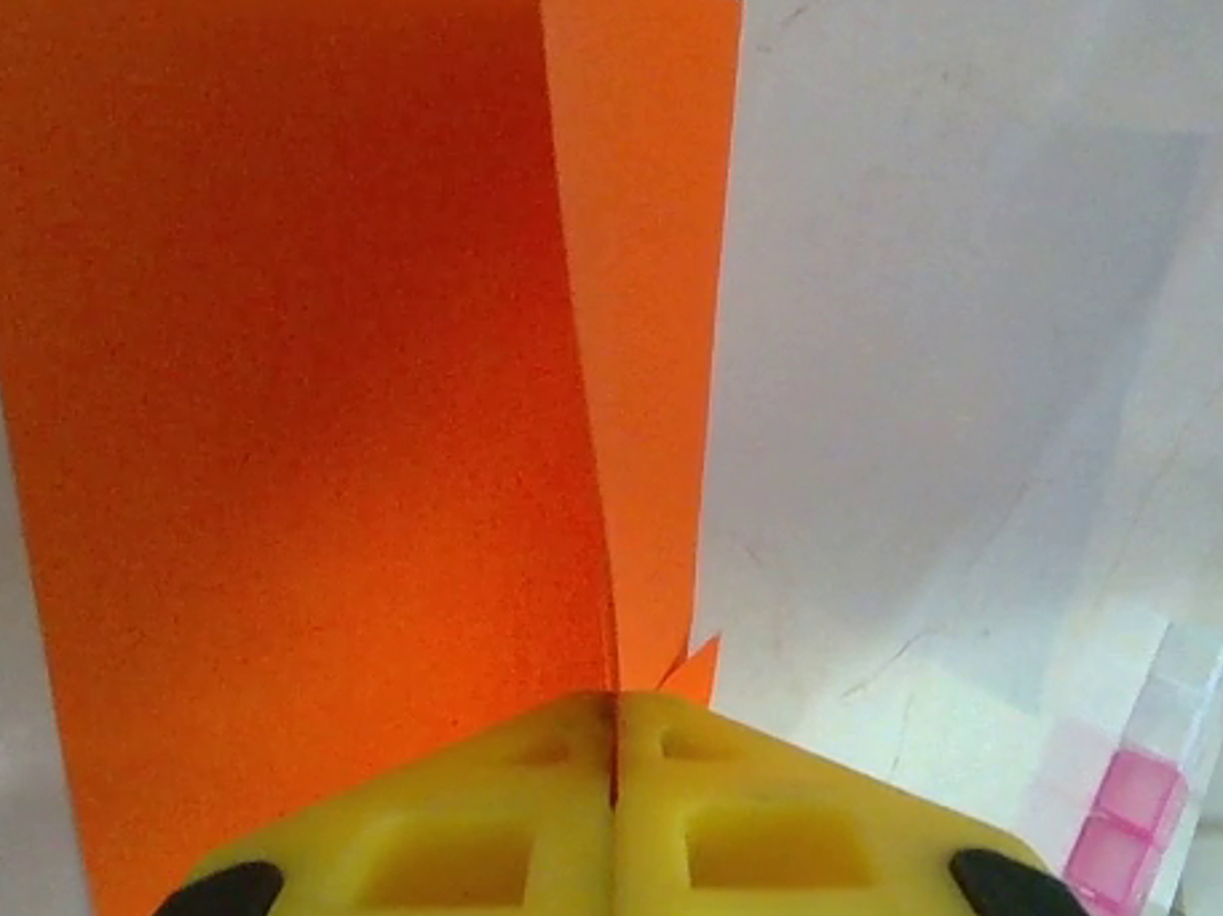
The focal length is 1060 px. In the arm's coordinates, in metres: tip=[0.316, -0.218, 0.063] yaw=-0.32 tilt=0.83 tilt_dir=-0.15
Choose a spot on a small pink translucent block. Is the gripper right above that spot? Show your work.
Small pink translucent block: pixel (1136, 818)
Going straight down, the gripper lands at: (335, 575)
Error right in the picture ~ 0.321 m
Error up in the picture ~ -0.240 m
Picture right, in the arm's axes = (cos(yaw), sin(yaw)) = (cos(-0.32), sin(-0.32)) = (0.949, -0.315)
Picture up, in the arm's axes = (-sin(yaw), cos(yaw)) = (0.315, 0.949)
Move = error right * picture right + error up * picture up = 0.321 * (0.949, -0.315) + (-0.240) * (0.315, 0.949) = (0.229, -0.329) m
Target = tip + move = (0.316, -0.218) + (0.229, -0.329) = (0.545, -0.547) m
Distance to move = sqrt(0.229**2 + (-0.329)**2) = 0.401 m
Lined up (within 0.02 m)? 0.401 >= 0.02, so no
